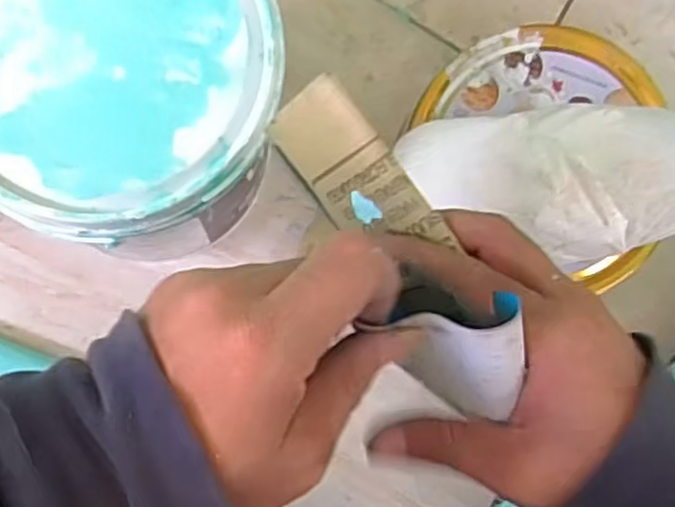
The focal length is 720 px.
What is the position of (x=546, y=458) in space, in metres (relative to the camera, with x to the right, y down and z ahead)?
(0.074, 0.073, 0.254)

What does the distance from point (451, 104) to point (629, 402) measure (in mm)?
299

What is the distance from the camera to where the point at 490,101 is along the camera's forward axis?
51.2 centimetres

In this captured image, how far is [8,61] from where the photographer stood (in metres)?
0.357

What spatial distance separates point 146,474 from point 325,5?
0.469 meters

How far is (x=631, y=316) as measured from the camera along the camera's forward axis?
0.606m

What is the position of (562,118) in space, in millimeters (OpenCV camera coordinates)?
(136, -80, 455)

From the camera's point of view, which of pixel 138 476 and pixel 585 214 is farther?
pixel 585 214

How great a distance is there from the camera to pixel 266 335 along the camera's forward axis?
0.630 feet

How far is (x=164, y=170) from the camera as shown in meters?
0.358

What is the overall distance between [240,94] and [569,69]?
0.261m

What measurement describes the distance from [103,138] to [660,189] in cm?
30.8

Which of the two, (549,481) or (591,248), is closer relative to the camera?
(549,481)

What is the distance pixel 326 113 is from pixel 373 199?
3.8 centimetres

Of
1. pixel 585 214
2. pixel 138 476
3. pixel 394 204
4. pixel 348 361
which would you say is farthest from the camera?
pixel 585 214

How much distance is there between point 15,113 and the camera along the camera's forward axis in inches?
13.82

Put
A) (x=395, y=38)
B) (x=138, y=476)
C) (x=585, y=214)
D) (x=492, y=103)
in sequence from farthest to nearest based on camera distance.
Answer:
(x=395, y=38) > (x=492, y=103) > (x=585, y=214) > (x=138, y=476)

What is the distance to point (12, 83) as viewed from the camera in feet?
1.164

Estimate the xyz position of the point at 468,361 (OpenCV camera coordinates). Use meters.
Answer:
(0.044, 0.037, 0.244)

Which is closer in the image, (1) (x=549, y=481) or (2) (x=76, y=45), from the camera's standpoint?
(1) (x=549, y=481)

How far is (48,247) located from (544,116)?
1.168ft

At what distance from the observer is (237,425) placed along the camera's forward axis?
0.628 feet

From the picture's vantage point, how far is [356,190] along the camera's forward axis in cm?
29.7
